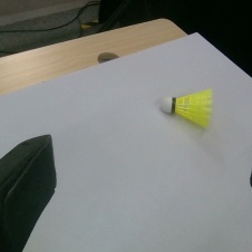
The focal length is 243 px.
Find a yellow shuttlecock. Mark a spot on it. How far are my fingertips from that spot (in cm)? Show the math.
Where the fingertips would meet: at (150, 147), depth: about 11.4 cm
Yellow shuttlecock: at (191, 106), depth: about 39.0 cm
Forward = object depth - fingertip depth = 39.0 - 11.4 = 27.6 cm
Right of the fingertips: about 8.9 cm
Down from the fingertips: about -4.8 cm
Total distance = sqrt(forward^2 + right^2 + down^2) = sqrt(27.6^2 + 8.9^2 + (-4.8)^2) = 29.4 cm
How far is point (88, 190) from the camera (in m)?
0.310
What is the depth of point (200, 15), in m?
1.158
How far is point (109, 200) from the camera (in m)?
0.309
